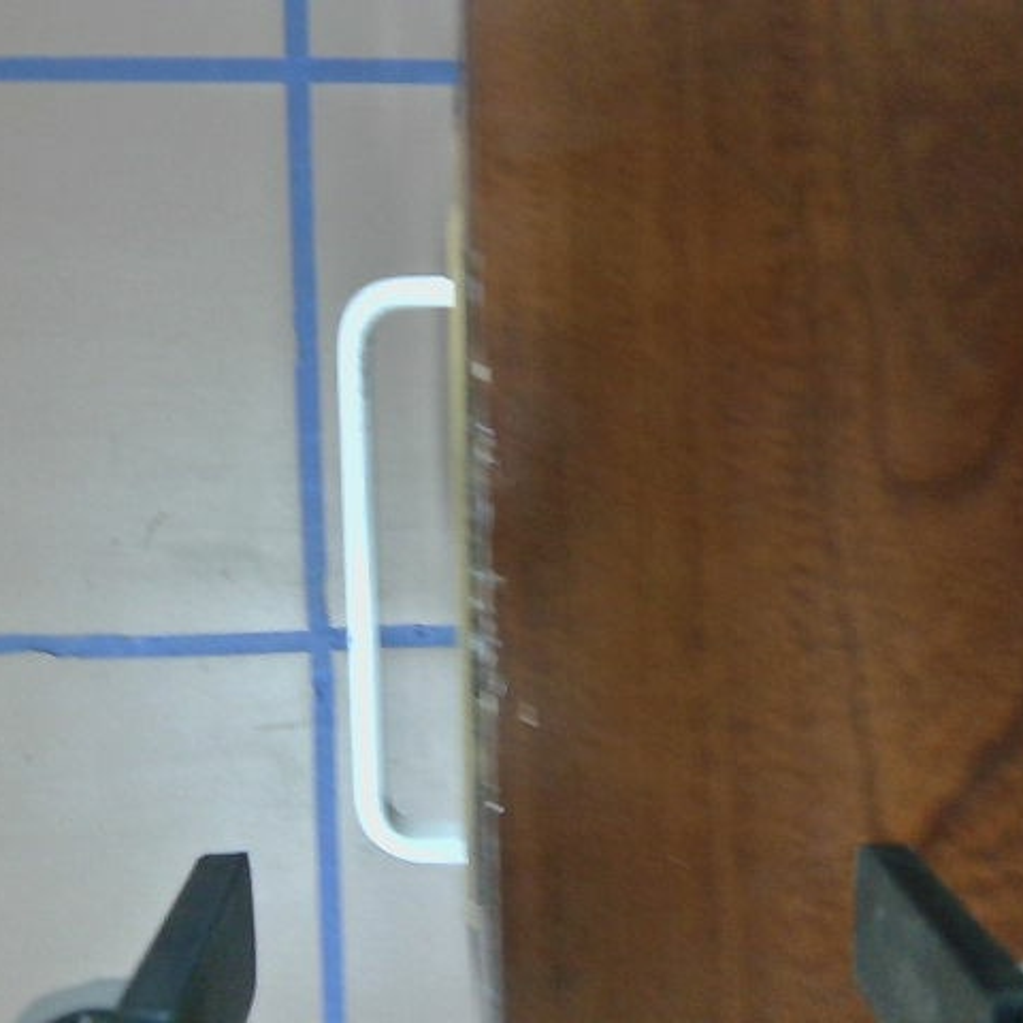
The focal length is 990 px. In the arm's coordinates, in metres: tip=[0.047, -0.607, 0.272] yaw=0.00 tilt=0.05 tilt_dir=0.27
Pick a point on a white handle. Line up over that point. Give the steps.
White handle: at (418, 842)
Going straight down, the gripper lands at: (511, 732)
Offset right in the image ≈ -0.028 m
Offset up in the image ≈ -0.123 m
Image right, in the arm's axes = (cos(yaw), sin(yaw)) = (cos(0.00), sin(0.00)) = (1.000, 0.000)
Image up, in the arm's axes = (-sin(yaw), cos(yaw)) = (0.000, 1.000)
Move = offset right × image right + offset up × image up = -0.028 × (1.000, 0.000) + (-0.123) × (0.000, 1.000) = (-0.028, -0.123) m
Target = tip + move = (0.047, -0.607) + (-0.028, -0.123) = (0.019, -0.730) m
Distance to move = √((-0.028)² + (-0.123)²) = 0.126 m
Lined up already (within 0.02 m)? 0.126 ≥ 0.02, so no
